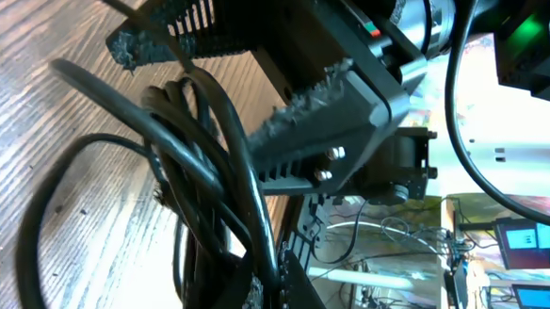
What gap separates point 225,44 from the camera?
0.168 m

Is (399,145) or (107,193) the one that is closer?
(107,193)

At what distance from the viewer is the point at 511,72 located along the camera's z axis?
6.53 inches

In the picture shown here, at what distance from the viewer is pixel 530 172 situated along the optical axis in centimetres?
30.0

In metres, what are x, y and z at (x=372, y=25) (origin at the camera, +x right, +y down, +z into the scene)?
(0.035, -0.046, 0.110)

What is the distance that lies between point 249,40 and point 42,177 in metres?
0.166

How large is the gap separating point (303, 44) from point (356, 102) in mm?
45

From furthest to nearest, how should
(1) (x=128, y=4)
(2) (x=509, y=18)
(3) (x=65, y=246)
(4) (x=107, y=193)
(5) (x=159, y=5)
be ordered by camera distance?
(1) (x=128, y=4) > (4) (x=107, y=193) > (3) (x=65, y=246) > (2) (x=509, y=18) > (5) (x=159, y=5)

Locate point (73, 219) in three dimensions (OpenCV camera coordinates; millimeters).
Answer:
(-144, 46, 217)

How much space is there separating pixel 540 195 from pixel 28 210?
434mm

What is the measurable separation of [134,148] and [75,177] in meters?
0.050

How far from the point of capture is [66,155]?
21.7 cm

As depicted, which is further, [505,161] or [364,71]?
[505,161]

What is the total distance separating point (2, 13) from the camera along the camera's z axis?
0.643 feet

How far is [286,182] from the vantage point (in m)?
0.133

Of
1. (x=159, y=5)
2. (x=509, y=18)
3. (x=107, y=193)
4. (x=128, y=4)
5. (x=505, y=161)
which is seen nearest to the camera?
(x=159, y=5)

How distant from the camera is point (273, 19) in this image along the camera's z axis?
0.146 meters

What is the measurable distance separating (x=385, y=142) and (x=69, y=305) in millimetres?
326

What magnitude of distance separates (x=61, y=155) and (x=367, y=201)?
0.301 meters

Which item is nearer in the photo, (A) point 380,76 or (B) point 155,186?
(A) point 380,76

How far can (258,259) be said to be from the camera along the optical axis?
0.252 ft

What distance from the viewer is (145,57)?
0.148 metres

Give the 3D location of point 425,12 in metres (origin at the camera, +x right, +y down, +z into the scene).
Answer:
(0.067, -0.064, 0.136)
